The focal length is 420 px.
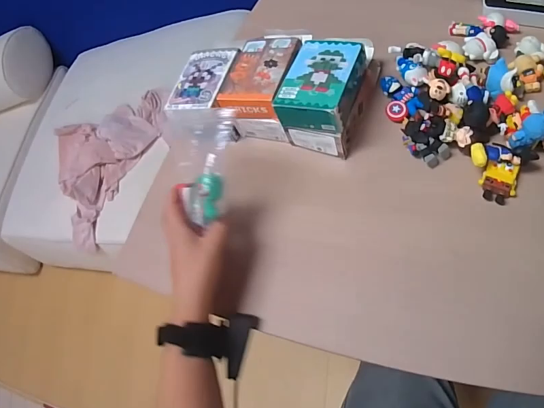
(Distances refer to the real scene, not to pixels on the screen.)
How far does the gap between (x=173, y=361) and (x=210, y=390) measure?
5.0 centimetres

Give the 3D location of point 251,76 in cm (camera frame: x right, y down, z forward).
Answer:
(-2.8, -15.9, 51.1)

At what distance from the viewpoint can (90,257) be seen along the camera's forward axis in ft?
3.92

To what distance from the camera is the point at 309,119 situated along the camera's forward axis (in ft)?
1.55

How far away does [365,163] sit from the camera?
0.50m

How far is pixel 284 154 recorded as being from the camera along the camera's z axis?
1.784ft

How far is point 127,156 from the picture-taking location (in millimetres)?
1172

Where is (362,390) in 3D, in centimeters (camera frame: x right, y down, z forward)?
(12.7, 27.9, 57.0)

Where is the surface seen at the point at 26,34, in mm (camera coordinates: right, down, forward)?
(-1115, -721, 1504)

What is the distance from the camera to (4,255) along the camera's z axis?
1461mm

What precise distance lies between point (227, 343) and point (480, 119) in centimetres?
37.5

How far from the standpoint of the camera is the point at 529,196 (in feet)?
1.32

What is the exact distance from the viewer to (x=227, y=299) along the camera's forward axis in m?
0.47

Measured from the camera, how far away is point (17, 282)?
1.56 meters
